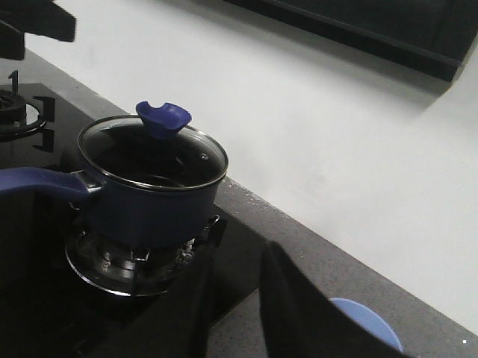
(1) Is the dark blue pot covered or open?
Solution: The pot is covered.
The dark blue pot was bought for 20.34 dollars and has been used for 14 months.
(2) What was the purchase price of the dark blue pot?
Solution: 20.34 dollars
(3) Give your best guess for how wide the blue knob at x=163, y=120 is.
Solution: approx. 4.9 cm
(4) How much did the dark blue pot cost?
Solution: Can't tell from the photo.
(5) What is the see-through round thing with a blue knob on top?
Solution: It is a glass lid.
